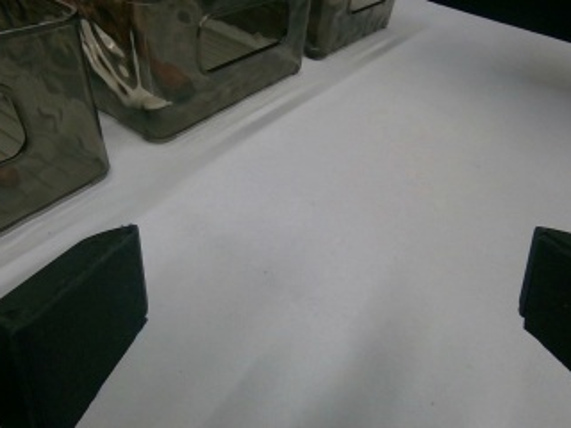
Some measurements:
> Which of the point at [545, 47] or the point at [77, 74] is the shorter distance from the camera?
the point at [77, 74]
> the depth at the point at [289, 75]? In millimeters, please. A rough figure will do.
roughly 303 mm
> Please tell me whether the point at [420, 88] or the point at [100, 38] is farther from the camera.
the point at [420, 88]
> Please report the distance between the lens and the point at [40, 230]. In millimeters, please. A rough figure will do.
roughly 171 mm
> Along the viewing direction, how far away is the point at [398, 65]? In millimeters, please. A rough figure will do.
roughly 348 mm
> distance from the point at [398, 65] to the point at [289, 75]? In millimeters, please. A rough figure will do.
roughly 112 mm
> What's the 3D distance the point at [77, 74] to the point at [40, 230]? In millimeters, please. A rough figure will do.
roughly 69 mm
